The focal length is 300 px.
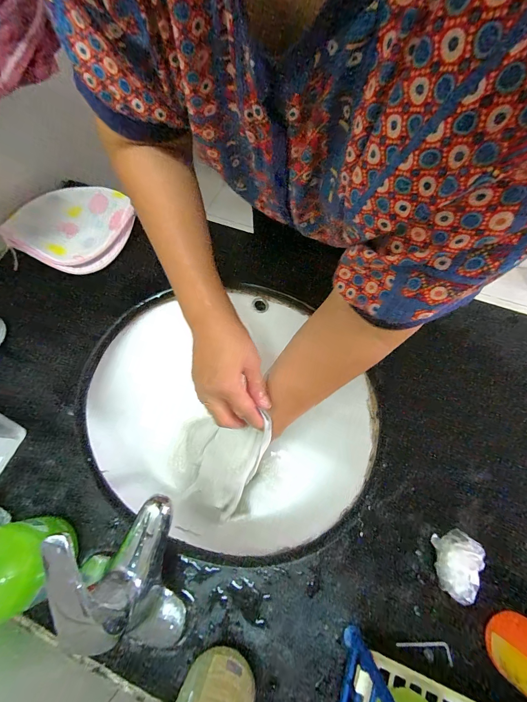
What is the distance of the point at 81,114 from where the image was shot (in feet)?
2.033

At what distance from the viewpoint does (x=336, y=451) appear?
47.6 centimetres

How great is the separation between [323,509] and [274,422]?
19.5 centimetres

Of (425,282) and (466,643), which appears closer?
(425,282)

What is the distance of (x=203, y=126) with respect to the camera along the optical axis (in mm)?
264

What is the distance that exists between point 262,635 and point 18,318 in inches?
22.56

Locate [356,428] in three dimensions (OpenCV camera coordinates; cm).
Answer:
(14.3, 12.0, 46.7)

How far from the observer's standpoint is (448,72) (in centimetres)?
13.1

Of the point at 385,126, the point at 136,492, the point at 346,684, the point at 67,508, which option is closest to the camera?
the point at 385,126

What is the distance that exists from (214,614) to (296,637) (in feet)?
0.298

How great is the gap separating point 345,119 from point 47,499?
1.682ft

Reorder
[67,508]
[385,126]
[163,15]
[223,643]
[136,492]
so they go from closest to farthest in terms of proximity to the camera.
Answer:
[385,126], [163,15], [223,643], [67,508], [136,492]

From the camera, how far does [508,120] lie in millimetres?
127

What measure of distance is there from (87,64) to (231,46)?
0.395 feet

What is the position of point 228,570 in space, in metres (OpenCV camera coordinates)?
(-0.040, 0.252, 0.348)

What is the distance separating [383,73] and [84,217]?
1.773ft

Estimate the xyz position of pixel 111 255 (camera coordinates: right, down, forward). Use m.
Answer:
(-0.254, -0.160, 0.509)

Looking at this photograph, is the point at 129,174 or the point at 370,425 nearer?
the point at 129,174

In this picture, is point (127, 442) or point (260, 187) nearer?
point (260, 187)

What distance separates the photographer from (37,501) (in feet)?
1.271

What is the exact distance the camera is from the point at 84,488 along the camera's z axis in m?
0.391

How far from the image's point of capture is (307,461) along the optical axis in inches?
19.58

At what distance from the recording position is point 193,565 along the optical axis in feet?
1.158
